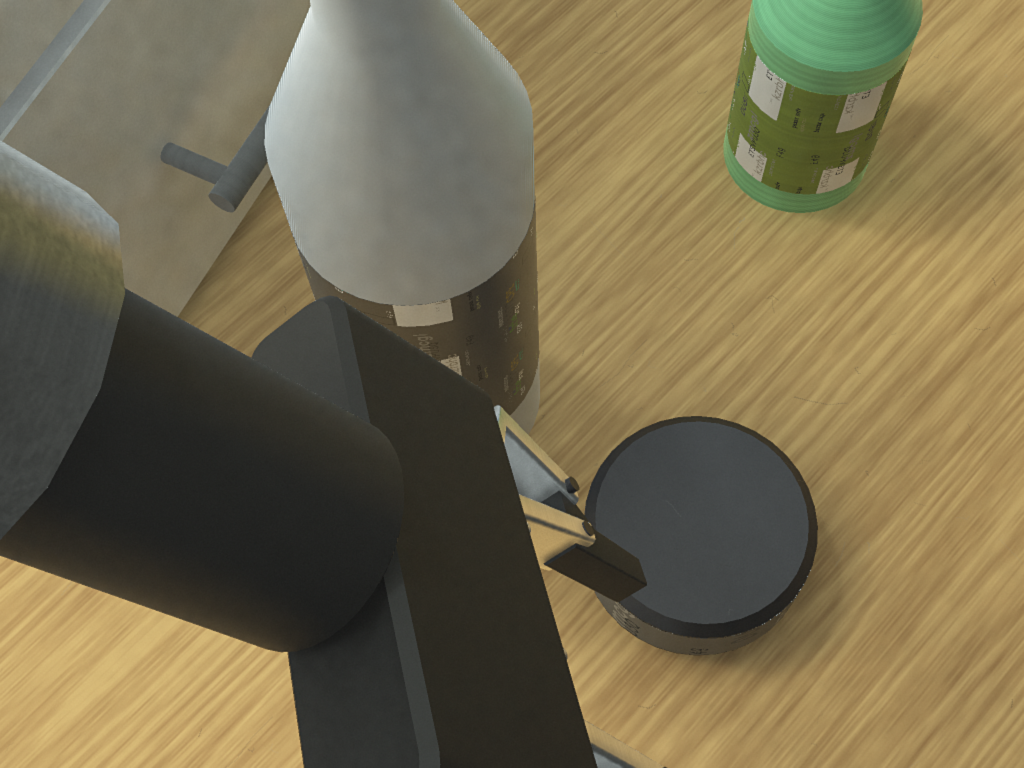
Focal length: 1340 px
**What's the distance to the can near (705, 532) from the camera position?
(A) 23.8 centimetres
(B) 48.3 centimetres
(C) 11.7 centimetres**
(B) 48.3 centimetres

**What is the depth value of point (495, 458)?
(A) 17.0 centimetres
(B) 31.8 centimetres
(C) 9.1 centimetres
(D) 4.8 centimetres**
(B) 31.8 centimetres

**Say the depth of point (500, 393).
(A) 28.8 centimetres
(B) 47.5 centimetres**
(B) 47.5 centimetres

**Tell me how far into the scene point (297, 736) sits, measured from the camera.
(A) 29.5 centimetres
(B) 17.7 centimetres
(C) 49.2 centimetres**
(C) 49.2 centimetres

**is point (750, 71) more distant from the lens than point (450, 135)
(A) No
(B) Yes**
(B) Yes

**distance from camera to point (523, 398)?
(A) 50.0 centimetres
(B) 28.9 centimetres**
(A) 50.0 centimetres

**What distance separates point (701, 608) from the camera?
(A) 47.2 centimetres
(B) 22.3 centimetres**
(A) 47.2 centimetres

